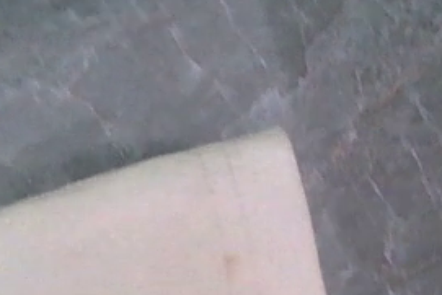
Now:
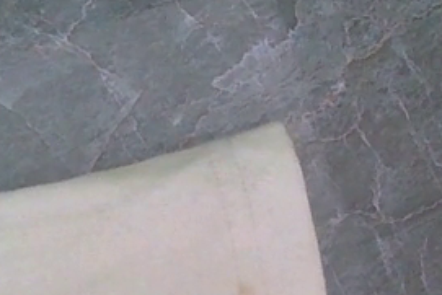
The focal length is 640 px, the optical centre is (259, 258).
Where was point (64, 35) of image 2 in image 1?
[66, 87]
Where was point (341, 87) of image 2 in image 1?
[353, 136]
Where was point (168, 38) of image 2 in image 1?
[175, 89]
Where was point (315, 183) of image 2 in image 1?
[326, 236]
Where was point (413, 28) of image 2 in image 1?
[426, 75]
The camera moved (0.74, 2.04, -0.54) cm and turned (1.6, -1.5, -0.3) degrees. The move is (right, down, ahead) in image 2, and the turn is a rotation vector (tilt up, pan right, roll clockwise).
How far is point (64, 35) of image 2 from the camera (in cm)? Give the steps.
In image 1: (66, 87)
Lens distortion: small
Corrected for the turn = (66, 87) rotated by (-1.6, 1.5, 0.3) degrees = (86, 106)
Shift in y = 106 - 35 = 71 px
Pixels from centre = 106 - 258 = -152 px
Depth = (focal length * move down - pixels from centre * move ahead) / shift = (640 * 2.04 - (-152) * (-0.54)) / 71 = (1305.6 - 82.08) / 71 = 1223.52 / 71 = 17.2 cm
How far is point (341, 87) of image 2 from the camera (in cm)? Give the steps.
In image 1: (353, 136)
Lens distortion: small
Corrected for the turn = (353, 136) rotated by (-1.6, 1.5, 0.3) degrees = (370, 154)
Shift in y = 154 - 87 = 67 px
Pixels from centre = 154 - 258 = -104 px
Depth = (focal length * move down - pixels from centre * move ahead) / shift = (640 * 2.04 - (-104) * (-0.54)) / 67 = (1305.6 - 56.16) / 67 = 1249.44 / 67 = 18.6 cm
